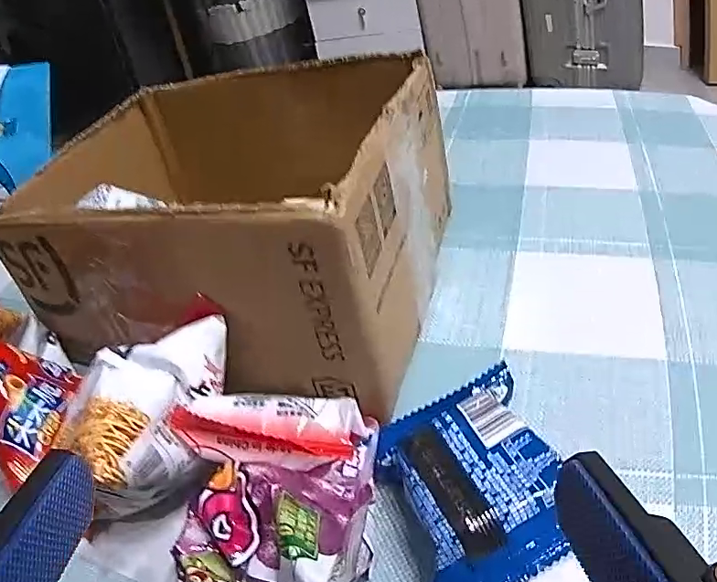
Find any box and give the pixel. column 226, row 237
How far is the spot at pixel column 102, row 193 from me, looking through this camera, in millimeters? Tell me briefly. Depth: 250 millimeters.
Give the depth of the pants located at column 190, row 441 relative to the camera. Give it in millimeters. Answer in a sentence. The camera can't see the pants from here.
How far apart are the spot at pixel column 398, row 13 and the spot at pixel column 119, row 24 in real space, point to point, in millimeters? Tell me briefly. Roughly 1080 millimeters in a straight line.
